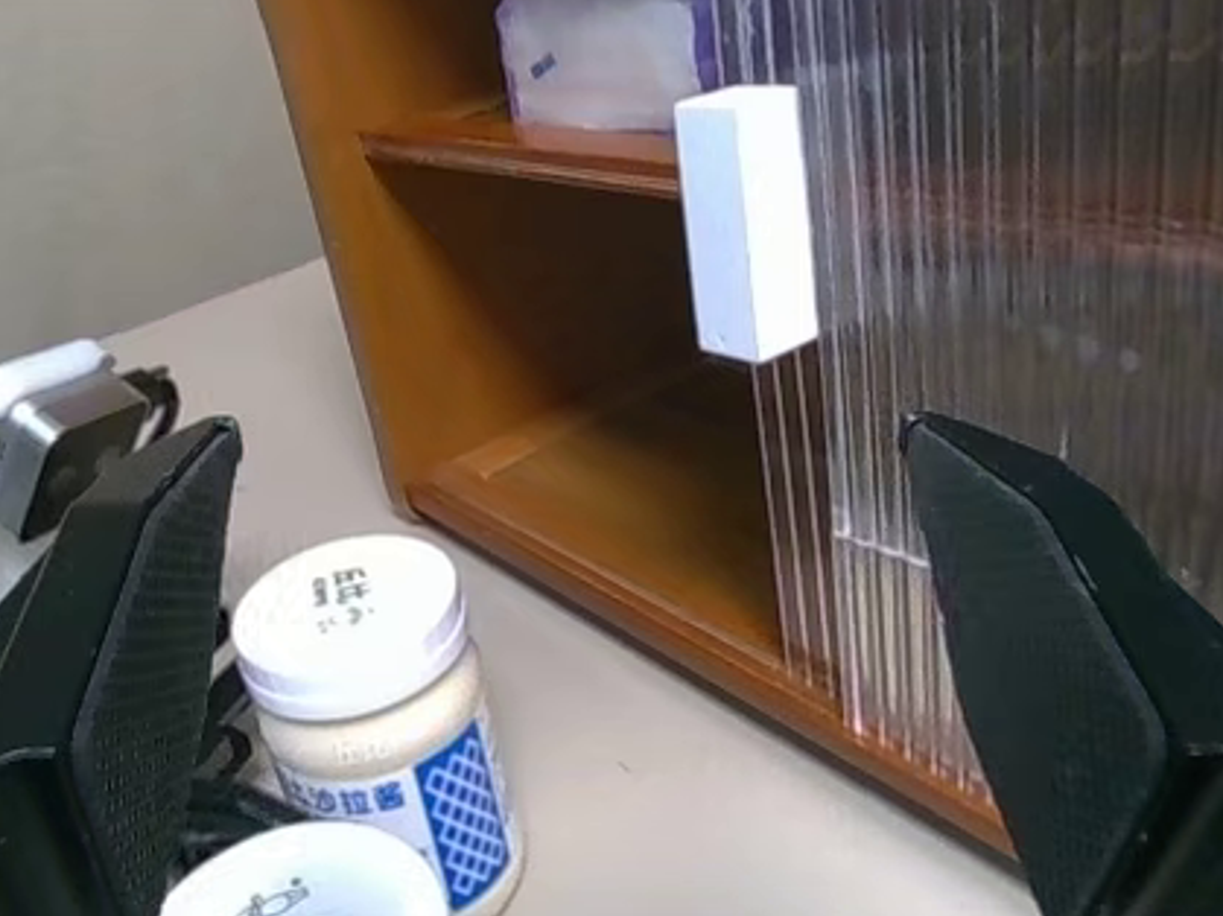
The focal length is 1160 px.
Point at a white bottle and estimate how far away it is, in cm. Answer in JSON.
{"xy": [360, 660], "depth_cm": 25.7}
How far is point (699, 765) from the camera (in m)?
0.325
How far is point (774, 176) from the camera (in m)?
0.241
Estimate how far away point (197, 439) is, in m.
0.101
